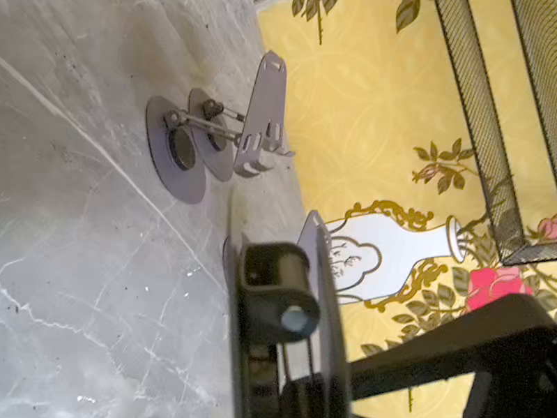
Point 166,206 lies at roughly 34.6 cm from the camera.
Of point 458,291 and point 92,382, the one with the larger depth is point 458,291.
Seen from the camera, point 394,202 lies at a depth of 73.2 cm.
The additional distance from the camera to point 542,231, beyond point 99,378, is 44.1 cm.
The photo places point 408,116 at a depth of 72.2 cm.
